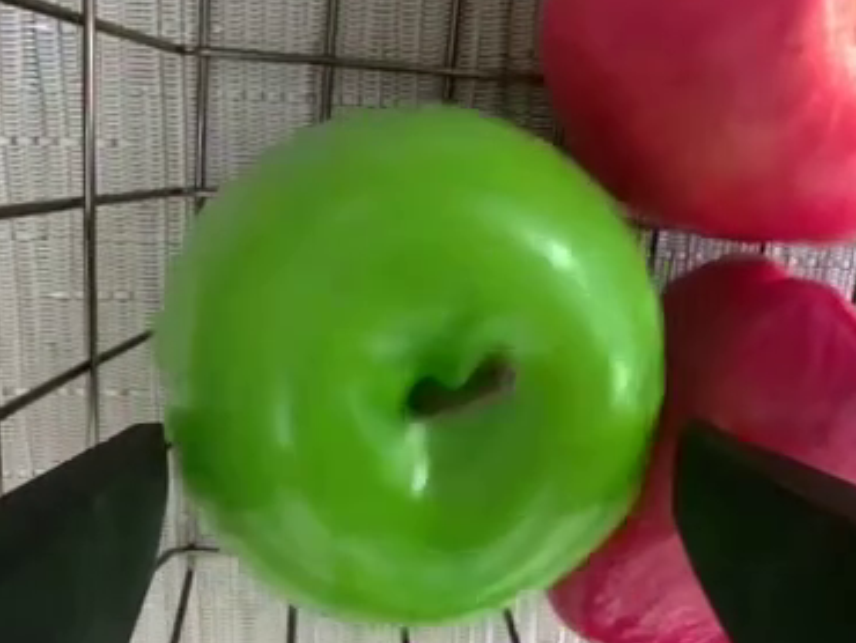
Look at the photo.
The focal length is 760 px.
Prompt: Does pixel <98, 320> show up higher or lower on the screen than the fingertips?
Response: higher

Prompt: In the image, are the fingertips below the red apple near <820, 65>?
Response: yes

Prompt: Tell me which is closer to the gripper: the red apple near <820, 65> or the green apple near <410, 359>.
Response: green apple

